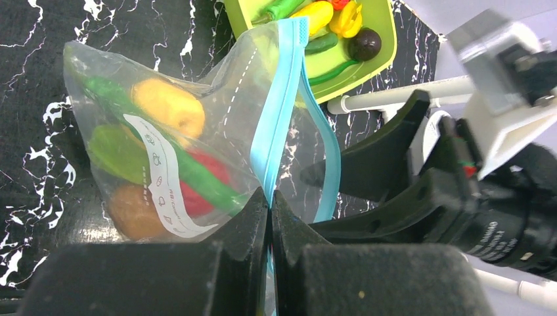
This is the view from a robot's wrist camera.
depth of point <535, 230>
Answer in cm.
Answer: 15.4 cm.
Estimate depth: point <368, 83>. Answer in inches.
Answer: 26.2 in.
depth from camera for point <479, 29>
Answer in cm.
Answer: 12.7 cm.
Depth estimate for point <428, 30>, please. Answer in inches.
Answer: 32.5 in.
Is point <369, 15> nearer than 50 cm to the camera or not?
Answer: Nope.
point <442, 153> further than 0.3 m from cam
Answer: Nope.
